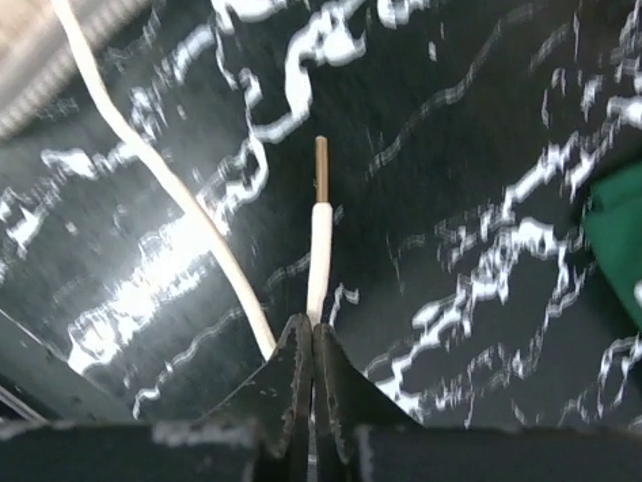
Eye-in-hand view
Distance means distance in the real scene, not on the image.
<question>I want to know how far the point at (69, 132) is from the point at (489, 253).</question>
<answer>roughly 20.8 cm</answer>
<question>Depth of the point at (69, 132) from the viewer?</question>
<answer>roughly 23.8 cm</answer>
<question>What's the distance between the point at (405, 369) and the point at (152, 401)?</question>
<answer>roughly 13.0 cm</answer>
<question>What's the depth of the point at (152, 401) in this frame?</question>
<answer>roughly 26.5 cm</answer>
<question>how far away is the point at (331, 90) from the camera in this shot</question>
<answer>roughly 24.8 cm</answer>
